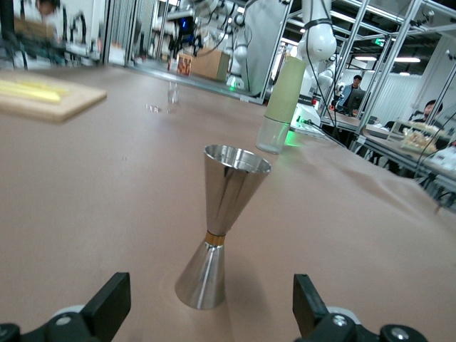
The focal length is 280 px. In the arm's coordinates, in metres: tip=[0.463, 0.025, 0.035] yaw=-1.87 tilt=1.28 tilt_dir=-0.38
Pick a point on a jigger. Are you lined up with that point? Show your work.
Jigger: at (236, 171)
Spot straight below the gripper: (197, 334)
Gap right in the image ≈ 0.001 m
Gap up in the image ≈ 0.031 m
Image right, in the arm's axes = (cos(yaw), sin(yaw)) = (cos(-1.87), sin(-1.87)) = (-0.295, -0.956)
Image up, in the arm's axes = (-sin(yaw), cos(yaw)) = (0.956, -0.295)
Move = gap right × image right + gap up × image up = 0.001 × (-0.295, -0.956) + 0.031 × (0.956, -0.295) = (0.029, -0.010) m
New position = tip + move = (0.463, 0.025) + (0.029, -0.010) = (0.492, 0.015) m
Length of the move = √(0.029² + (-0.010)²) = 0.031 m
Lined up (within 0.02 m)? 0.031 ≥ 0.02, so no
